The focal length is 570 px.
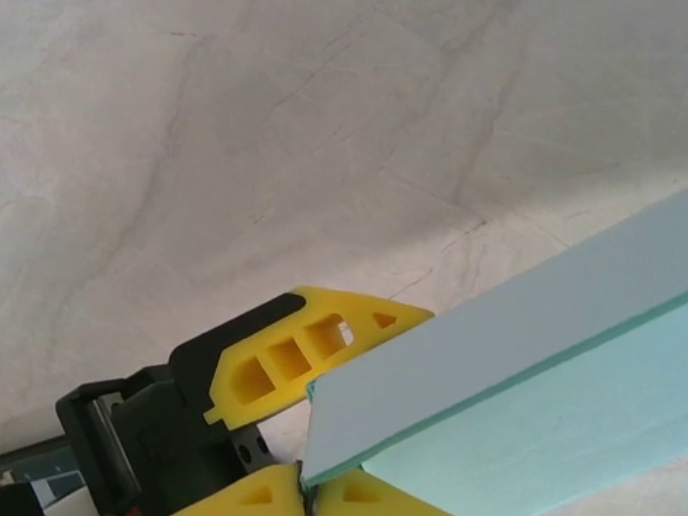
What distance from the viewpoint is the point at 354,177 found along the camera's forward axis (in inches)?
11.99

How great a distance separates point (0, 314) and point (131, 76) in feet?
0.772

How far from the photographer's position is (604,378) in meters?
0.098

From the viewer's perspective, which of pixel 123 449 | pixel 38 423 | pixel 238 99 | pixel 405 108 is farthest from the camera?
pixel 38 423

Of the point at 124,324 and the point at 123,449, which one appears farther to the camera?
the point at 124,324

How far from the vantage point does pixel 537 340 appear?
0.085 m

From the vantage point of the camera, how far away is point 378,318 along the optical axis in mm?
153

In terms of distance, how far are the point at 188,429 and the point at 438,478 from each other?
6.8cm

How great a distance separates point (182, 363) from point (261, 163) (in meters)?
0.196

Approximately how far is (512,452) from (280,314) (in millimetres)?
69

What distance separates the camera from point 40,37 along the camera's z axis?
1.195ft

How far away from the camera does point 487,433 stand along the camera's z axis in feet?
0.330

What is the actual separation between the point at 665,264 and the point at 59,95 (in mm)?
383

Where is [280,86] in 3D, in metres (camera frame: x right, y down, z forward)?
(-0.034, -0.092, 0.309)

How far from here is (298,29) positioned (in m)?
0.299

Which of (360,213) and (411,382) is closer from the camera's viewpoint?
(411,382)

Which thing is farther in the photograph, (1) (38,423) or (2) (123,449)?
(1) (38,423)

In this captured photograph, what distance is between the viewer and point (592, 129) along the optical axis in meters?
0.260

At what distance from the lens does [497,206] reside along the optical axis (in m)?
0.281

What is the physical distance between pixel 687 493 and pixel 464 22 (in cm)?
24.3

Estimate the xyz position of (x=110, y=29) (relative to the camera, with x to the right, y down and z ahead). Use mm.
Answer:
(-142, -139, 342)

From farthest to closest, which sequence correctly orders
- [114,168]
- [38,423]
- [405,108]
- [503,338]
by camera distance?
1. [38,423]
2. [114,168]
3. [405,108]
4. [503,338]

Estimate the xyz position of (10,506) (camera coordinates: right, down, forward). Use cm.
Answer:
(-5.9, 4.4, 9.4)
